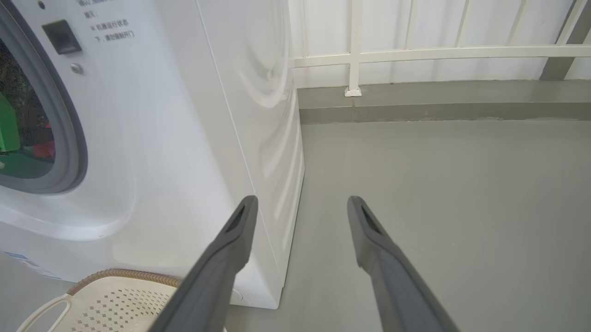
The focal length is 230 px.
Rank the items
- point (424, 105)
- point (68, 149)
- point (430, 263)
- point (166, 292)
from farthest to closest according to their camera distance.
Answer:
1. point (424, 105)
2. point (430, 263)
3. point (166, 292)
4. point (68, 149)

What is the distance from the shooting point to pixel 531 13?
812 millimetres

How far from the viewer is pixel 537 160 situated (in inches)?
27.34

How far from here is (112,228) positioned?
31.3 cm

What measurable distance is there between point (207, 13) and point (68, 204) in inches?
13.21

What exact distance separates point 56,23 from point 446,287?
2.121ft

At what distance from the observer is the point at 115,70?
15.5 centimetres

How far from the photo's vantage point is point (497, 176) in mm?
660

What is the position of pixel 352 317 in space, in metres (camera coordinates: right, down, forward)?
(0.111, 0.252, 0.421)

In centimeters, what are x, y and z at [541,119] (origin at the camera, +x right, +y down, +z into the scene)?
(100.3, -26.2, 86.0)

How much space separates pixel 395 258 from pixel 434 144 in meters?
0.92

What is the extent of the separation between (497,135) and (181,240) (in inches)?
42.78

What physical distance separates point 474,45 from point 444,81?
188mm

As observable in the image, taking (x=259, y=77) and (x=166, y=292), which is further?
(x=166, y=292)

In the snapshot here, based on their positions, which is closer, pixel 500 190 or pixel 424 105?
pixel 500 190

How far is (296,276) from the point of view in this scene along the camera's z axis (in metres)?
0.50

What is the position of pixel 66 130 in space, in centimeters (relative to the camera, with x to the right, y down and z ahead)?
(-23.0, -5.4, 22.1)

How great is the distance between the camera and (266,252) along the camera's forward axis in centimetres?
34.8

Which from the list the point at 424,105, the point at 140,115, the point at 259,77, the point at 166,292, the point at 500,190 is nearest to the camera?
the point at 140,115

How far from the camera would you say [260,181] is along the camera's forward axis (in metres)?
0.32

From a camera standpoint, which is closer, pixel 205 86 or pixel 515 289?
pixel 205 86

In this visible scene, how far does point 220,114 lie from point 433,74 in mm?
1247

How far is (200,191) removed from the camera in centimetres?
22.6
